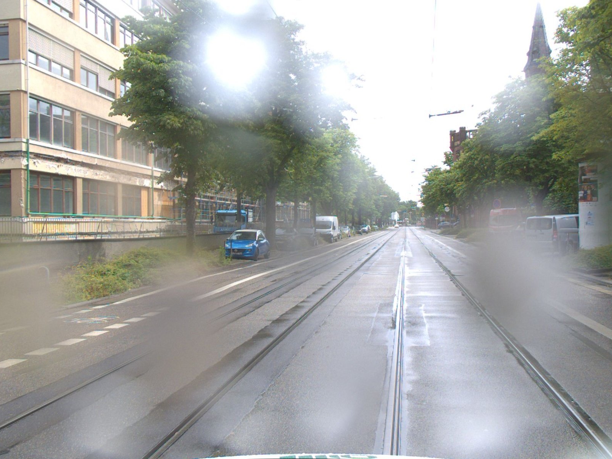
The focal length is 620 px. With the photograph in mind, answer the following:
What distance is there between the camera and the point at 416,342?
8.03 metres

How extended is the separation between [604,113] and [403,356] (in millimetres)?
18727

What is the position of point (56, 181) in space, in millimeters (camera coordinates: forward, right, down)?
(40770, -16629, -3044)

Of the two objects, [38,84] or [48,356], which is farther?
[38,84]

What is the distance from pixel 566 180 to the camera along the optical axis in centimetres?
4371

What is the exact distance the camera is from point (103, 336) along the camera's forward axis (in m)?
9.31

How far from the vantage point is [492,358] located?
23.2ft

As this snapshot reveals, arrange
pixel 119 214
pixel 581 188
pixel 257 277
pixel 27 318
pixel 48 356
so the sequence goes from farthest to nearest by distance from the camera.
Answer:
pixel 119 214, pixel 581 188, pixel 257 277, pixel 27 318, pixel 48 356

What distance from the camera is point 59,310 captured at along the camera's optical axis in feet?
43.8

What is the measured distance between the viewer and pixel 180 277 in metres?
19.6

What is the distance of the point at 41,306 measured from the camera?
13338 mm

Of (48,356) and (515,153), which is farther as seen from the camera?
(515,153)

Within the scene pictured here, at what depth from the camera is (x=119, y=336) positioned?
29.6ft

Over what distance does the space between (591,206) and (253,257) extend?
49.9 ft

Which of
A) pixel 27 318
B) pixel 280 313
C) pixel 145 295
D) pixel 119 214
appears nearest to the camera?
pixel 280 313

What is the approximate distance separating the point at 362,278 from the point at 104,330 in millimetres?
9335

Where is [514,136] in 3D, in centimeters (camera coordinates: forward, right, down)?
(4418, 1485, -629)

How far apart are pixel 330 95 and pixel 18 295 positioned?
22582 millimetres

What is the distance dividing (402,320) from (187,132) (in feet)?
50.5

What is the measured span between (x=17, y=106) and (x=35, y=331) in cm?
2841

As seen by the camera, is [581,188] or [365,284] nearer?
[365,284]

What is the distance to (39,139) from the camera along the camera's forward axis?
36.3 meters

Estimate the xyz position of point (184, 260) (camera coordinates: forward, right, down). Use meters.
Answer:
(21.07, -4.16, 1.01)
